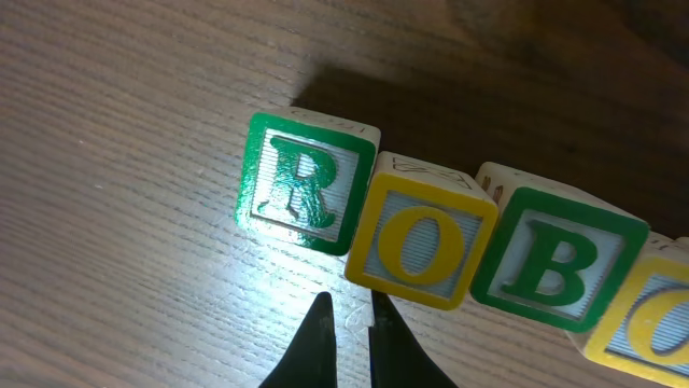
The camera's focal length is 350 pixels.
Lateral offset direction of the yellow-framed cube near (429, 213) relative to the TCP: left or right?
right
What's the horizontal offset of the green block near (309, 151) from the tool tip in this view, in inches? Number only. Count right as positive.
-0.3
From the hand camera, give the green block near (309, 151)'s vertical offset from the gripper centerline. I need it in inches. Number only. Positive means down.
-1.8
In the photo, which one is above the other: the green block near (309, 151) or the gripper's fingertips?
the green block near (309, 151)
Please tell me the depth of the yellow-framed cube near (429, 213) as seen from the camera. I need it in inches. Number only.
3.1
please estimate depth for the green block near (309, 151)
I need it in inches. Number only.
3.1
